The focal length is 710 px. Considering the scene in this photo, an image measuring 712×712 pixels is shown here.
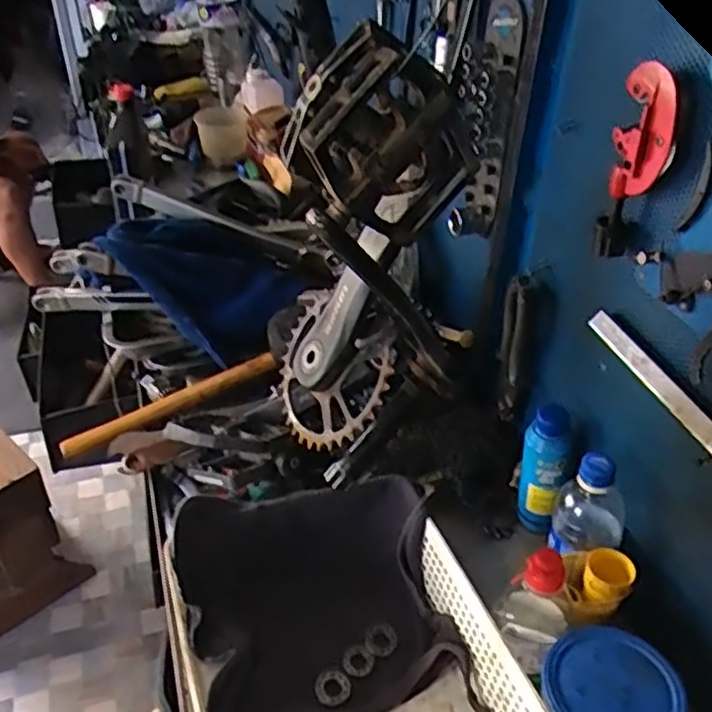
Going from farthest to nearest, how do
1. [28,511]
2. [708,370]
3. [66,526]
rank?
[66,526] > [28,511] > [708,370]

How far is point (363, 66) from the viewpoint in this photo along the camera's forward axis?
1.369 ft

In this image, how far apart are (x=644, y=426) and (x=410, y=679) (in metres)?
0.303

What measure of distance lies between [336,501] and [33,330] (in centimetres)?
106.2

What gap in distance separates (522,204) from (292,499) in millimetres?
385

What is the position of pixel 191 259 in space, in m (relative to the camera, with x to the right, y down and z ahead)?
(-0.212, -0.125, 0.913)

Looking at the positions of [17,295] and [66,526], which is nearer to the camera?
[66,526]

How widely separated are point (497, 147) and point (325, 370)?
1.183ft

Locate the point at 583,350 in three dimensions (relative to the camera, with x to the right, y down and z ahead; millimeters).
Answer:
(223, -5, 693)

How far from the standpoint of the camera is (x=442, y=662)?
2.046 ft

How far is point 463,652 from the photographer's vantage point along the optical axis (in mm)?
622

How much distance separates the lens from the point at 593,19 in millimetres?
598

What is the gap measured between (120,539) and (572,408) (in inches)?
56.67

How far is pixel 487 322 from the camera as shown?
855mm

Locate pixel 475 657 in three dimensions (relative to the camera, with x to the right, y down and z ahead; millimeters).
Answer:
(104, 262, 614)

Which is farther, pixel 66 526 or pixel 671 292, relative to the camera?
pixel 66 526

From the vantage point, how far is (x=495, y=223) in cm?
80.8

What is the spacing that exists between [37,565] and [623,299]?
4.886ft

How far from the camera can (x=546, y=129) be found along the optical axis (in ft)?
2.259

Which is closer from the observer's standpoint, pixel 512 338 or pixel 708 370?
pixel 708 370

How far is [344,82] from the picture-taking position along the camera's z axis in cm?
42.0

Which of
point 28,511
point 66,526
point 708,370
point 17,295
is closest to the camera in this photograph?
point 708,370

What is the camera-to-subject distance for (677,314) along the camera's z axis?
53.5cm
